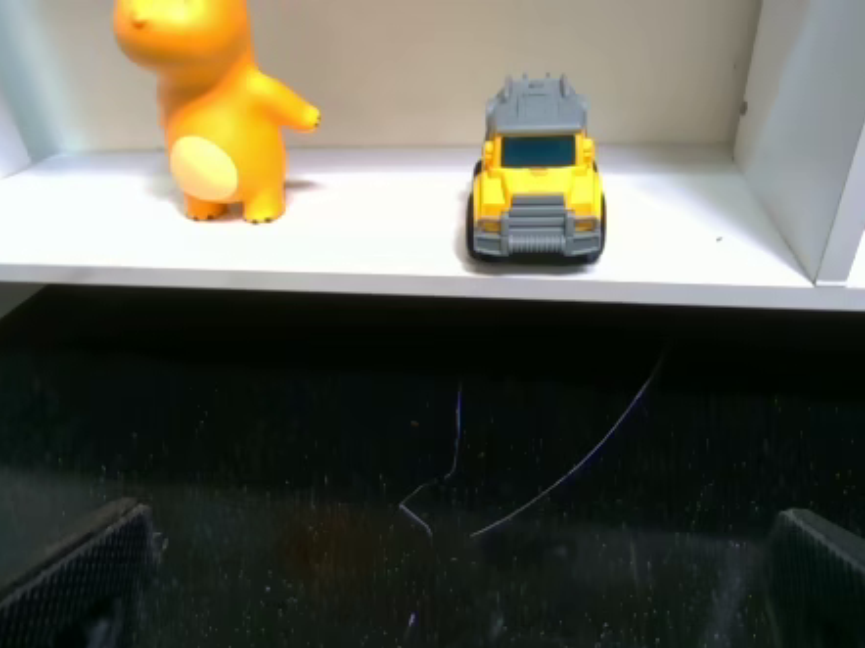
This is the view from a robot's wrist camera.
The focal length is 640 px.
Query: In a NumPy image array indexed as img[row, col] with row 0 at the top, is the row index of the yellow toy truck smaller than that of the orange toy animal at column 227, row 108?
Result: no
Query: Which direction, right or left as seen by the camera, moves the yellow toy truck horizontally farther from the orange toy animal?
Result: right
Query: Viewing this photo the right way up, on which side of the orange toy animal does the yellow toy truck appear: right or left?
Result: right
